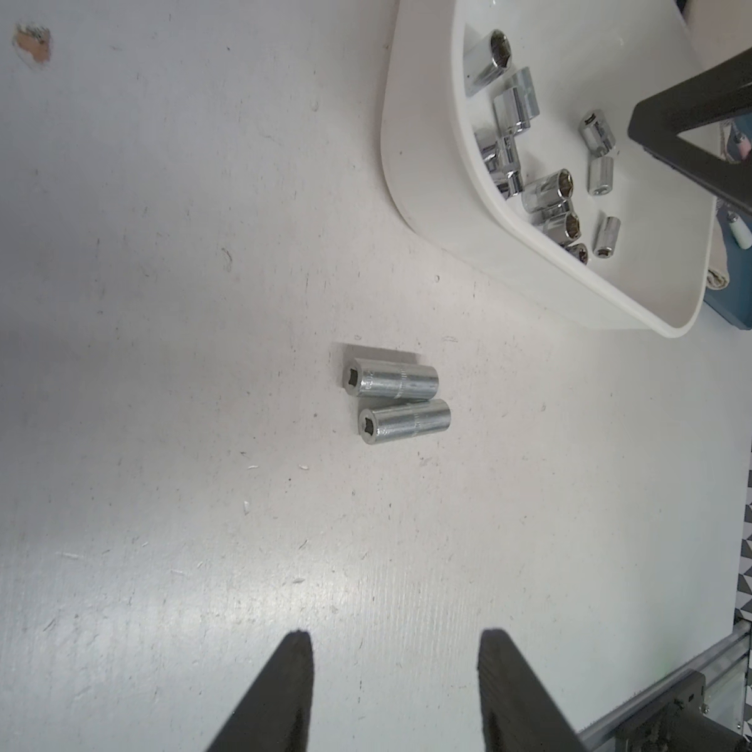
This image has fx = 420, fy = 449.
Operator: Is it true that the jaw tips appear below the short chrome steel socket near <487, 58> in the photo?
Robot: yes
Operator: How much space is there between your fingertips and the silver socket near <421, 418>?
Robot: approximately 129 millimeters
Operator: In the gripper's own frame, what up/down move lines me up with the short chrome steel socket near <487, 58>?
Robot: 137 millimeters up
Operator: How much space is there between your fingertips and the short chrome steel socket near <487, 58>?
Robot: approximately 260 millimeters
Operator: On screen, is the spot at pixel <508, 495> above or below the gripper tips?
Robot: above
